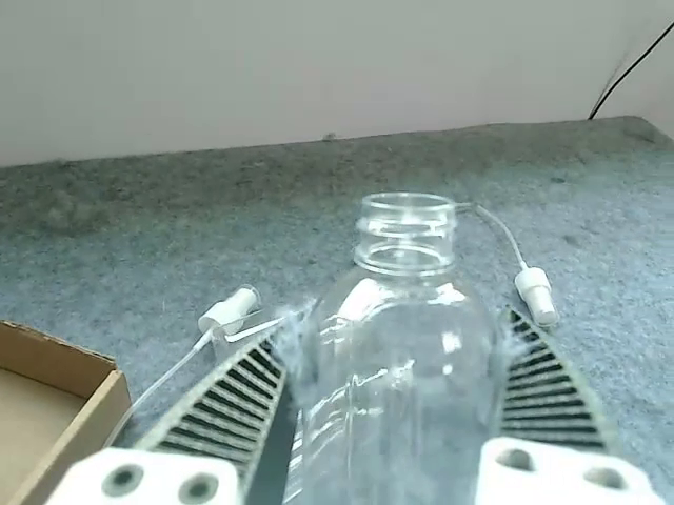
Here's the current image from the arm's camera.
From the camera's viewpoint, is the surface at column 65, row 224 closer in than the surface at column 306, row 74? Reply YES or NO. YES
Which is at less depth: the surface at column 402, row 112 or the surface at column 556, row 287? surface at column 556, row 287
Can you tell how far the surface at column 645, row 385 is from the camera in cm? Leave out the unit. 31.3
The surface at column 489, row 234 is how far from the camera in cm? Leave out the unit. 42.3
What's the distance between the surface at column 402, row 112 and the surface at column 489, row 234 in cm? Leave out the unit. 18.9
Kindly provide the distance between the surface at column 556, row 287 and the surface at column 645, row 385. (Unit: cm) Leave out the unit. 9.3
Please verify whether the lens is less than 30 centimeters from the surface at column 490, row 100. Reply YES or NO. NO
